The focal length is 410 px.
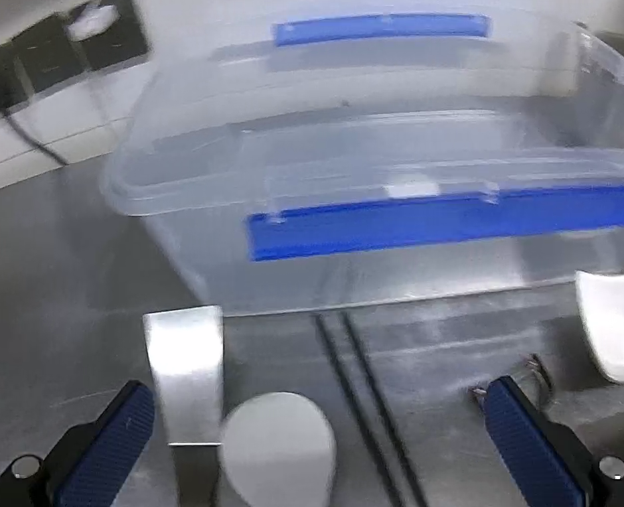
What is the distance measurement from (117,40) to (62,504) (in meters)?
0.485

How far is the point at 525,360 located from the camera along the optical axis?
0.853ft

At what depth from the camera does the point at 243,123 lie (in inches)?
19.82

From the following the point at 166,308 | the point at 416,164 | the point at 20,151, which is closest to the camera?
the point at 416,164

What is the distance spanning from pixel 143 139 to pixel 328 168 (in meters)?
0.147

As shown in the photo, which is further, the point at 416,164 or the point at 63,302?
the point at 63,302

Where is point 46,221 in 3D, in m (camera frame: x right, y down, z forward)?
(-0.338, -0.046, 0.445)

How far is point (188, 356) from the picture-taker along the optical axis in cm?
26.2

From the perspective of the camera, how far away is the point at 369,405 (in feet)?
0.838

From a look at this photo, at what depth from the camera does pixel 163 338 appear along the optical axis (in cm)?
26.7

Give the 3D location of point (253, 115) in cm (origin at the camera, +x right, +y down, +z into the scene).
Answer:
(-7.5, -17.8, 50.3)

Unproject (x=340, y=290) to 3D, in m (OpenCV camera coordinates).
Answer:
(0.021, 0.026, 0.291)

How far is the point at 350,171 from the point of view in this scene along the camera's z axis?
7.38 inches

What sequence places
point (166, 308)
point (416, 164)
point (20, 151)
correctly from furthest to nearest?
point (20, 151) → point (166, 308) → point (416, 164)

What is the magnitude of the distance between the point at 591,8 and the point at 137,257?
0.608 meters

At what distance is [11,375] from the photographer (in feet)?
0.994

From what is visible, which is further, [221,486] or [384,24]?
[384,24]

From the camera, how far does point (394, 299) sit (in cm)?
30.3

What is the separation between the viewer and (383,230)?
200mm

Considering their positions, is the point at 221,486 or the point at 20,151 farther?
the point at 20,151

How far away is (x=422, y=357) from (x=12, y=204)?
59.6cm

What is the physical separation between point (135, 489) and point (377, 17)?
0.489m

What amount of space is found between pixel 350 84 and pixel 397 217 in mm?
338
